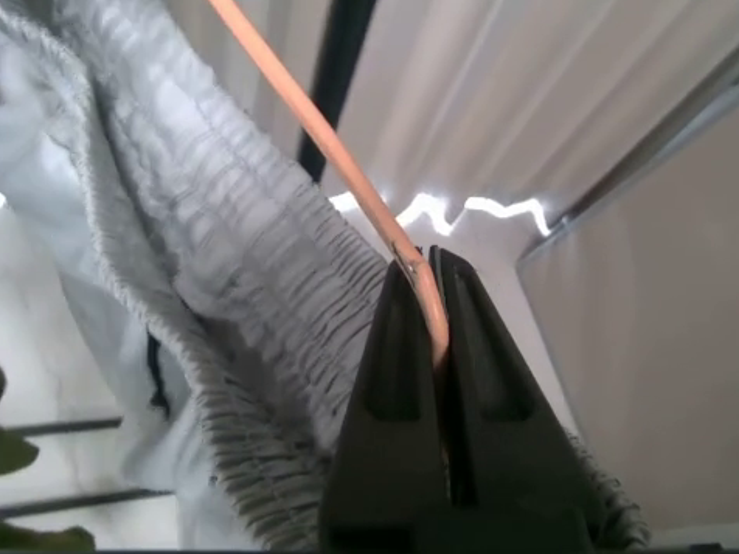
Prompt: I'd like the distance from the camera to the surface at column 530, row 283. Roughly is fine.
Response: around 165 centimetres

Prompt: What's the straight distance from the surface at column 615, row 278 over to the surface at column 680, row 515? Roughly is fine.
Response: around 59 centimetres

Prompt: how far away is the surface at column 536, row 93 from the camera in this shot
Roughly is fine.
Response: around 116 centimetres

